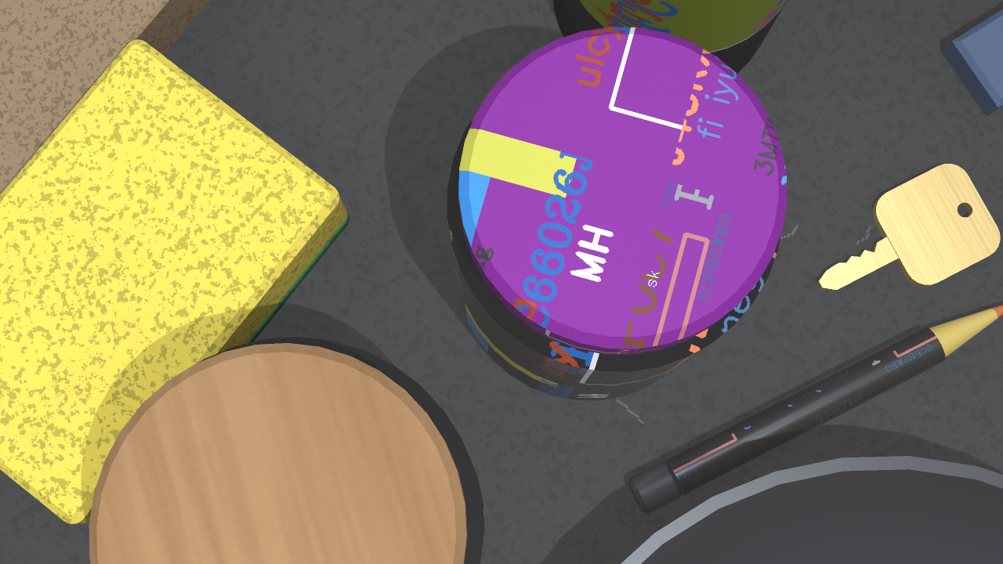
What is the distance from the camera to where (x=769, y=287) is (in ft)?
1.290

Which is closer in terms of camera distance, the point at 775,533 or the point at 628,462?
the point at 775,533

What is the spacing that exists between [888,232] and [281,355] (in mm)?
177

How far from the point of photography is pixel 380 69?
401 mm

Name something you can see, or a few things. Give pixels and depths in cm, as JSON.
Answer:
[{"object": "sponge", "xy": [139, 263], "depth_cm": 36.2}, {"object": "jar", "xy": [613, 211], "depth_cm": 28.3}]

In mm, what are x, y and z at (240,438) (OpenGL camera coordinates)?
(-51, -30, -292)

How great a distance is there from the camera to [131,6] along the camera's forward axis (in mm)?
378

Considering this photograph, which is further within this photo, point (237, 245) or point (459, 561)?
point (237, 245)

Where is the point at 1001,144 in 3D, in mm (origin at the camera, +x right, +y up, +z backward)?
(133, 37, -399)

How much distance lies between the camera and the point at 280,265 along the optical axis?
0.363 metres

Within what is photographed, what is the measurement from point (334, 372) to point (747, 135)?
0.302ft

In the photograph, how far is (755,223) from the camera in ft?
0.928

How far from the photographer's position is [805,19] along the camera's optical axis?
0.404m

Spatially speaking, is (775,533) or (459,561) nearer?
(459,561)

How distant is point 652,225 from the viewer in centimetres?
28.3

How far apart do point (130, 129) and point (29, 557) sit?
112mm

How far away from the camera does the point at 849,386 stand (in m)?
0.379

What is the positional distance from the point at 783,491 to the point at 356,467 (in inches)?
4.15
